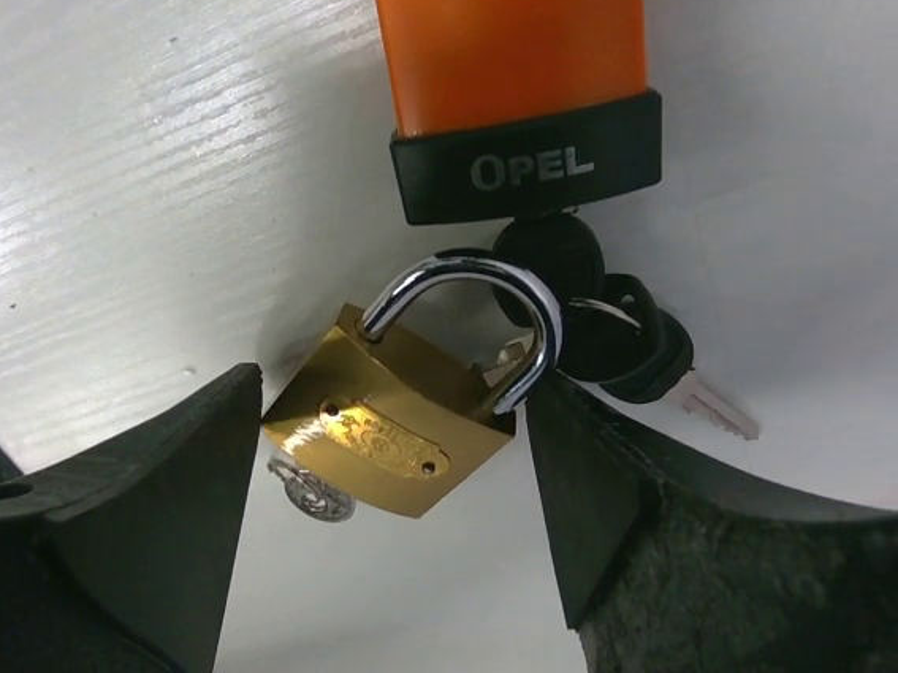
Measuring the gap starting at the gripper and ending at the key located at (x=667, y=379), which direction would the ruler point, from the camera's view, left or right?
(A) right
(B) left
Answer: A
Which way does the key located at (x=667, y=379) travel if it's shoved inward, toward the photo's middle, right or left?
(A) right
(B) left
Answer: B
